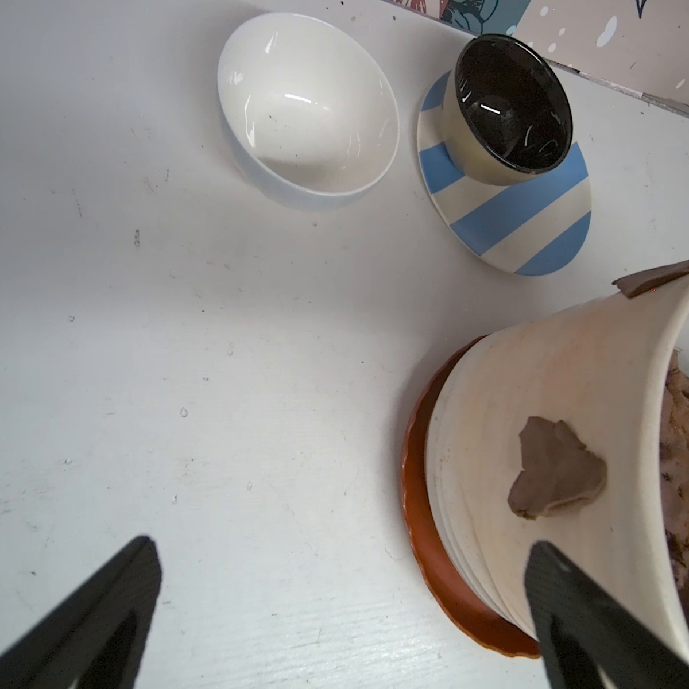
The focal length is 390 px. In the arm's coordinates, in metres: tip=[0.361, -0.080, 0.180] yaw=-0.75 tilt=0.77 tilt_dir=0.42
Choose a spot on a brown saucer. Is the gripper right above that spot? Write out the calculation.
Brown saucer: pixel (492, 633)
Where the gripper would land: (253, 481)
Error right in the picture ≈ 0.171 m
Error up in the picture ≈ -0.104 m
Picture right, in the arm's axes = (cos(yaw), sin(yaw)) = (cos(-0.75), sin(-0.75)) = (0.732, -0.682)
Picture up, in the arm's axes = (-sin(yaw), cos(yaw)) = (0.682, 0.732)
Move = error right × picture right + error up × picture up = 0.171 × (0.732, -0.682) + (-0.104) × (0.682, 0.732) = (0.054, -0.193) m
Goal = tip + move = (0.361, -0.080) + (0.054, -0.193) = (0.415, -0.273) m
Distance to move = √(0.054² + (-0.193)²) = 0.200 m
Lined up (within 0.02 m)? 0.200 ≥ 0.02, so no
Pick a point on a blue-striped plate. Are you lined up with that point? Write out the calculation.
Blue-striped plate: pixel (522, 225)
Where the gripper would land: (253, 481)
Error right in the picture ≈ 0.239 m
Error up in the picture ≈ 0.205 m
Picture right, in the arm's axes = (cos(yaw), sin(yaw)) = (cos(-0.75), sin(-0.75)) = (0.732, -0.682)
Picture up, in the arm's axes = (-sin(yaw), cos(yaw)) = (0.682, 0.732)
Move = error right × picture right + error up × picture up = 0.239 × (0.732, -0.682) + 0.205 × (0.682, 0.732) = (0.315, -0.013) m
Goal = tip + move = (0.361, -0.080) + (0.315, -0.013) = (0.676, -0.093) m
Distance to move = √(0.315² + (-0.013)²) = 0.315 m
Lined up (within 0.02 m)? 0.315 ≥ 0.02, so no
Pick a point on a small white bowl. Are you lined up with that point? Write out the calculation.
Small white bowl: pixel (304, 89)
Where the gripper would land: (253, 481)
Error right in the picture ≈ 0.020 m
Error up in the picture ≈ 0.252 m
Picture right, in the arm's axes = (cos(yaw), sin(yaw)) = (cos(-0.75), sin(-0.75)) = (0.732, -0.682)
Picture up, in the arm's axes = (-sin(yaw), cos(yaw)) = (0.682, 0.732)
Move = error right × picture right + error up × picture up = 0.020 × (0.732, -0.682) + 0.252 × (0.682, 0.732) = (0.187, 0.171) m
Goal = tip + move = (0.361, -0.080) + (0.187, 0.171) = (0.548, 0.091) m
Distance to move = √(0.187² + 0.171²) = 0.253 m
Lined up (within 0.02 m)? 0.253 ≥ 0.02, so no
